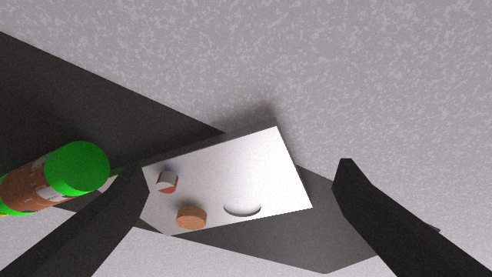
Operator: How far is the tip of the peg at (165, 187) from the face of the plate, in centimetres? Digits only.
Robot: 1.2
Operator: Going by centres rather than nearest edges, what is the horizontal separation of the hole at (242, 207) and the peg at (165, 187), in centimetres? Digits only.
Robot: 8.8
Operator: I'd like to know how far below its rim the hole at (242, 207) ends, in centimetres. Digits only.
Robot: 0.3
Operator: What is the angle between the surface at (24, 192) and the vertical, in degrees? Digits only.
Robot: 62
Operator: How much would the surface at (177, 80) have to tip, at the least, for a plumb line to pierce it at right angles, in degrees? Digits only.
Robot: 0
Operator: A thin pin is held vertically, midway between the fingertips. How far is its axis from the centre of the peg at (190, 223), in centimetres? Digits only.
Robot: 16.4
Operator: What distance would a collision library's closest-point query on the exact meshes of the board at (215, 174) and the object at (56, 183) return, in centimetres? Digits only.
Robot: 0.8
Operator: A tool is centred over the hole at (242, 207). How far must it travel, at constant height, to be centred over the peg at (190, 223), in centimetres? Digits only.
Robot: 5.9
